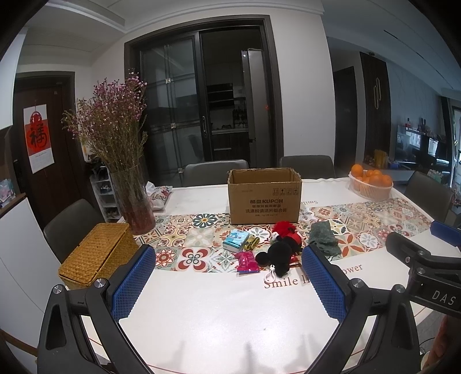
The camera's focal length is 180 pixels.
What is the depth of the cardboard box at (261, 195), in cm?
57.0
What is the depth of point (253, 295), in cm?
34.6
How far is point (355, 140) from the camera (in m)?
2.494
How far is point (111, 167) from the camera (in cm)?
47.3
